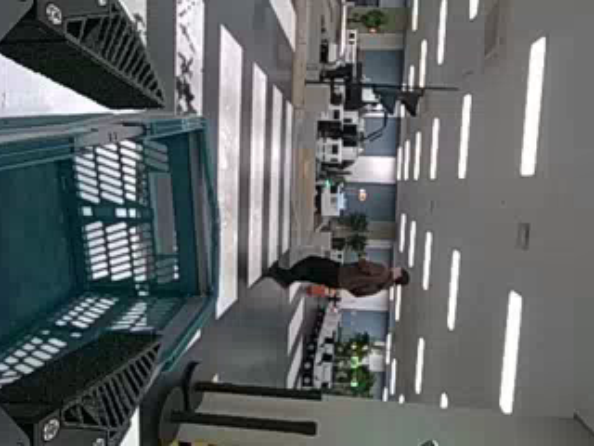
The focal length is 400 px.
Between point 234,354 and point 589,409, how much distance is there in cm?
279.6

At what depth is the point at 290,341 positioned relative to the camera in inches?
285.43

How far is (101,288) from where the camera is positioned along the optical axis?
0.449 metres

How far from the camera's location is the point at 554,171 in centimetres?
328.4

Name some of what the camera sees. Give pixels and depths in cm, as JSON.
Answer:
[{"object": "crate", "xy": [26, 242], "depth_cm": 38.4}]

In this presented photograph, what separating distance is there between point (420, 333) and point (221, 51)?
7.510 meters

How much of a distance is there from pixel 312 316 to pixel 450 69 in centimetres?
715.1

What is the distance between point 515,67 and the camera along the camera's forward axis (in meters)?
4.226

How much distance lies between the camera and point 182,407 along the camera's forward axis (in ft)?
8.250

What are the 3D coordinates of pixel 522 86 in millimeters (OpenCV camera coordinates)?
(2322, -1408, 4017)

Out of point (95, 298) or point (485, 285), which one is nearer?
point (95, 298)

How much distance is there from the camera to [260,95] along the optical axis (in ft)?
13.946

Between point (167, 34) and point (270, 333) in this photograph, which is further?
point (270, 333)

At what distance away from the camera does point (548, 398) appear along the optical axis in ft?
10.375

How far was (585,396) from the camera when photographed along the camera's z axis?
2.664 m

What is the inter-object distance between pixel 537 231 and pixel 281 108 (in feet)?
11.062

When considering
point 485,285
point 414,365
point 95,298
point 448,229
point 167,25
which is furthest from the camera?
point 414,365

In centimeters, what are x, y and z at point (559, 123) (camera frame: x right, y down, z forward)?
(217.3, -82.4, 321.5)
